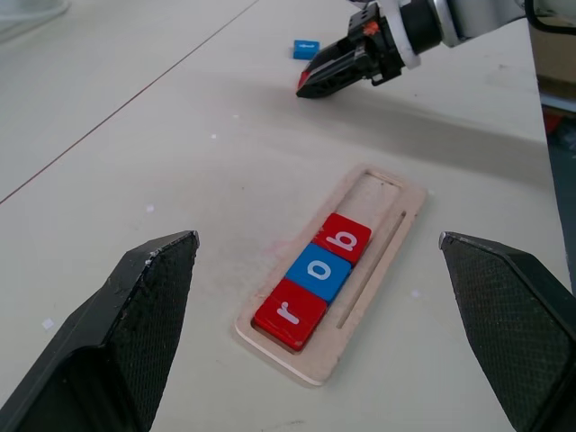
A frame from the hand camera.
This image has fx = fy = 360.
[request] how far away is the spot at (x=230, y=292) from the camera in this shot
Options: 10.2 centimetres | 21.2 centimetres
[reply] 21.2 centimetres
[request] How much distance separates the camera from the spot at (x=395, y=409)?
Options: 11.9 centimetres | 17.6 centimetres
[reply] 17.6 centimetres
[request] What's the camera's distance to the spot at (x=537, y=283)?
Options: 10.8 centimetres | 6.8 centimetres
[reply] 6.8 centimetres
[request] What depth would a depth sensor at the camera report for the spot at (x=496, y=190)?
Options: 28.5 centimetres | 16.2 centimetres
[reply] 28.5 centimetres
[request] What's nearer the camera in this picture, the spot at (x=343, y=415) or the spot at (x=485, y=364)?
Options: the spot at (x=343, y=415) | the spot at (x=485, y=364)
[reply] the spot at (x=485, y=364)
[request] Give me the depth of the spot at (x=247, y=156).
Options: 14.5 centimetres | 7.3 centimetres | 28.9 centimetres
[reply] 28.9 centimetres
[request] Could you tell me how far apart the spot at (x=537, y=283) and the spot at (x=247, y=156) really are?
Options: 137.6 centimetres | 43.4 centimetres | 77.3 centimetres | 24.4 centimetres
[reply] 24.4 centimetres
